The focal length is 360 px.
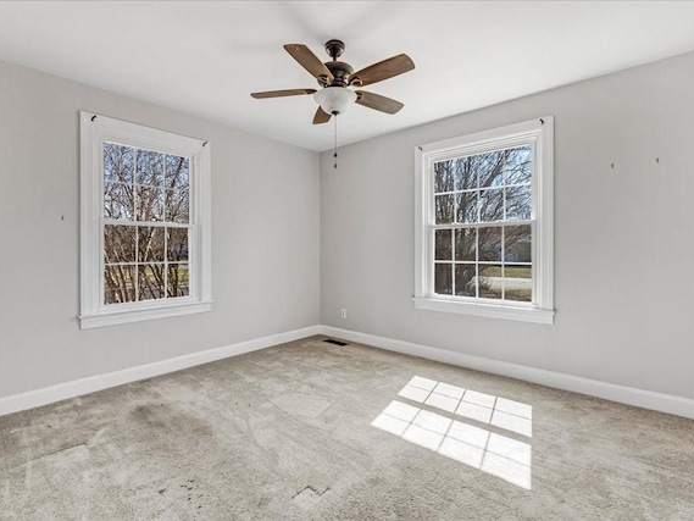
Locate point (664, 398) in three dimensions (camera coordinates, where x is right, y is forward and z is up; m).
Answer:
(2.39, 2.75, -1.04)

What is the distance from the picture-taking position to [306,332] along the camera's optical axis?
5.08m

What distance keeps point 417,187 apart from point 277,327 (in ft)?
8.17

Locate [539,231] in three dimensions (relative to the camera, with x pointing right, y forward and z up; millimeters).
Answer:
(1767, 3335, 269)

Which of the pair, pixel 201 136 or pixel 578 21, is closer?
pixel 578 21

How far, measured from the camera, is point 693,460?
212cm

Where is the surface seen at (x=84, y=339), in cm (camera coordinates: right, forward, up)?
(-226, 313, -68)

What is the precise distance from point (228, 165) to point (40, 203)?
1786 mm

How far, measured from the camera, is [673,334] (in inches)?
107

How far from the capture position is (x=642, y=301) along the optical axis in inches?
112

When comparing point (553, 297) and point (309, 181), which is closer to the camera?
point (553, 297)

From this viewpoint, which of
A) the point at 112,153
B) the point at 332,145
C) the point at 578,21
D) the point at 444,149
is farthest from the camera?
the point at 332,145

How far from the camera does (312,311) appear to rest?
521cm

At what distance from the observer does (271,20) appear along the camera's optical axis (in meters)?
2.27

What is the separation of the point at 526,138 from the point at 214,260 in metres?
3.45

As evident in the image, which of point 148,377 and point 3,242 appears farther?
point 148,377

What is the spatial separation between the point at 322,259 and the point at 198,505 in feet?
12.2

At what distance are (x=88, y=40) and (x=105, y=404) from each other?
2679 mm

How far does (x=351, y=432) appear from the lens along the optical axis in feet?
8.07

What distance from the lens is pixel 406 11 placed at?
2.19 m

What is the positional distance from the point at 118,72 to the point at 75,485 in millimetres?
2899

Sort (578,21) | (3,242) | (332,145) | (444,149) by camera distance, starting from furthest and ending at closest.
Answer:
(332,145) → (444,149) → (3,242) → (578,21)

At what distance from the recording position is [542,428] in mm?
2493
